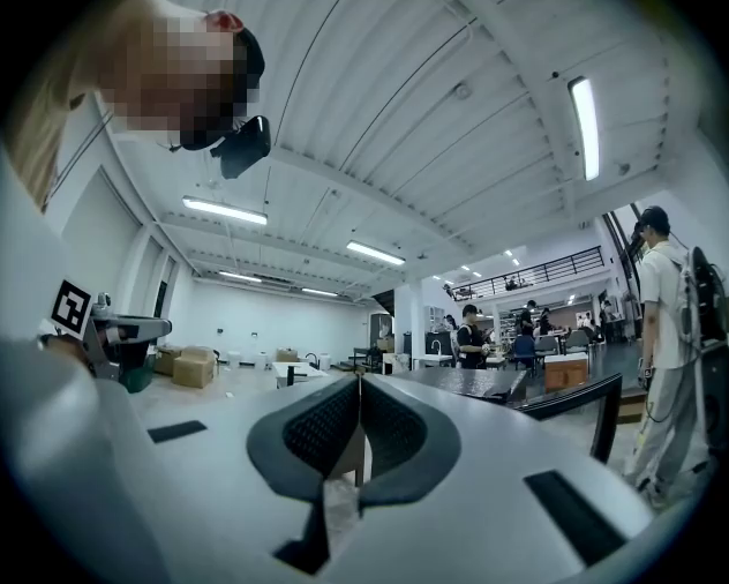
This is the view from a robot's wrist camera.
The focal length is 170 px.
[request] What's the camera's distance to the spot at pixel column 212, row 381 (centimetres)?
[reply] 289.0 cm.
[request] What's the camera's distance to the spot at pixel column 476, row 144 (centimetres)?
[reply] 123.9 cm.
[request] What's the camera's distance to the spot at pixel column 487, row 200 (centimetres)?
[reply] 194.7 cm.
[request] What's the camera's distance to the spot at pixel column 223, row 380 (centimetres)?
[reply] 315.7 cm.
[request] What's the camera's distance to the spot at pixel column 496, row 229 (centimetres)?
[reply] 251.5 cm.
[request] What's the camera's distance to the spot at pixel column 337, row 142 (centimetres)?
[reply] 139.4 cm.
